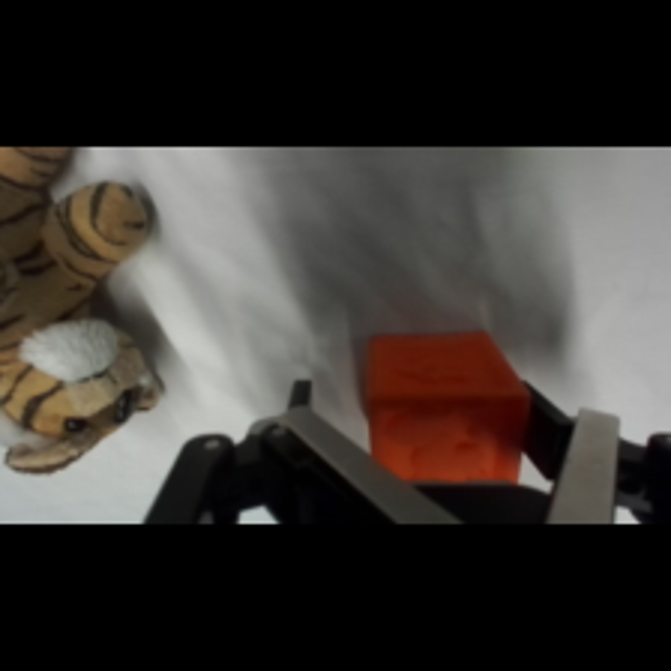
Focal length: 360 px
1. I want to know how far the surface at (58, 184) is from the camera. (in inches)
6.1in
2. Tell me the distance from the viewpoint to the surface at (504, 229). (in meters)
0.146m
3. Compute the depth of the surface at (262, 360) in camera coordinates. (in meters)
0.181m
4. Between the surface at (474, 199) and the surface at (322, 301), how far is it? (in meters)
0.075m
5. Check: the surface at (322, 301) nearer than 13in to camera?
yep
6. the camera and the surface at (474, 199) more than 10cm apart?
yep
